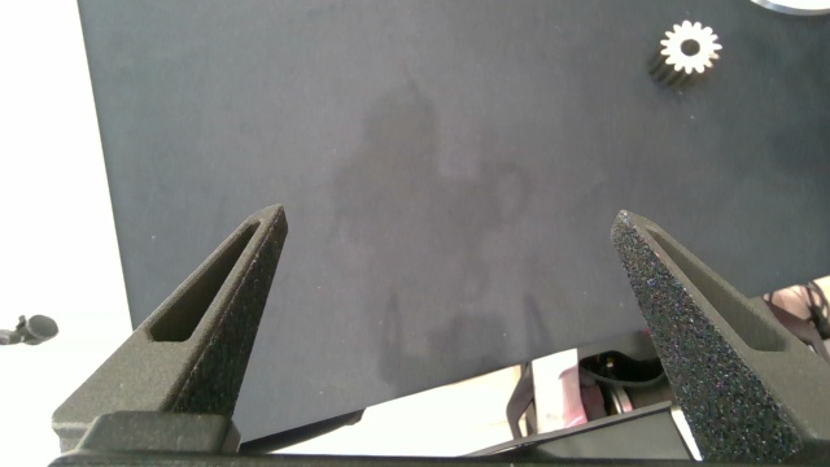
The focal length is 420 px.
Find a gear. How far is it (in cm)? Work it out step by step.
Location: (687, 53)
Opposite edges: (660, 43), (711, 66)
Apparent size = √((711 - 660)² + (66 - 43)²) = 56 px
Real size ≈ 4.0 cm
Depth = focal length × real size / apparent size = 420 × 4.0 / 56 = 30.0 cm
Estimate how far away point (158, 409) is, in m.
0.06
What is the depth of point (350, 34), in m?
0.37
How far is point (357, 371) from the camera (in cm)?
33.7
